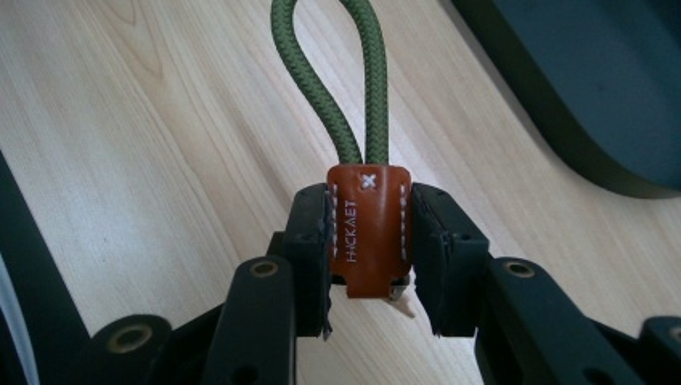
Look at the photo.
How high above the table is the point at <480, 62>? 0.000 m
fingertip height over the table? 0.091 m
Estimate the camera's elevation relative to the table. 0.203 m
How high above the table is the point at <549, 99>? 0.021 m
